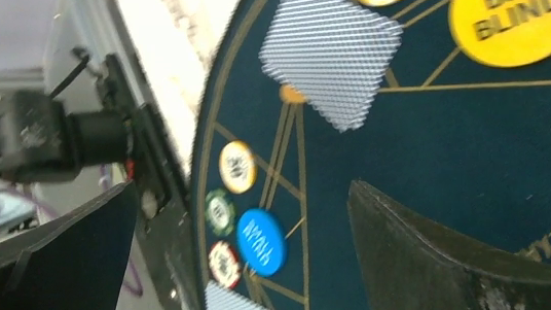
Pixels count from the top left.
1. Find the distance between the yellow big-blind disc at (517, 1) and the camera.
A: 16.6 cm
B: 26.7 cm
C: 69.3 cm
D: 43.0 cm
A
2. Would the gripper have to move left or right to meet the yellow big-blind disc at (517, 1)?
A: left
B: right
B
